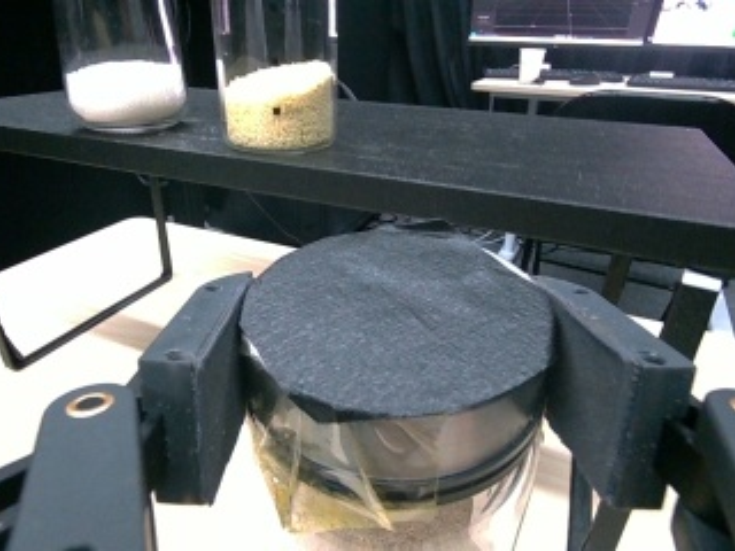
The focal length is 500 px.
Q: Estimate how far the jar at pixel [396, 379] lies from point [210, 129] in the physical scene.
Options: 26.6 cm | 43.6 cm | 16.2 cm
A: 26.6 cm
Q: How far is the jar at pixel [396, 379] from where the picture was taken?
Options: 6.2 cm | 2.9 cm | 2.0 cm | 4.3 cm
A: 6.2 cm
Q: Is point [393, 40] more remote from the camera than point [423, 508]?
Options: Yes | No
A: Yes
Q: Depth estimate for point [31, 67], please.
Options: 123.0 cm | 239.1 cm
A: 123.0 cm
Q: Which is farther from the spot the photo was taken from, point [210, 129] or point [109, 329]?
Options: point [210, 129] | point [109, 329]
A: point [109, 329]
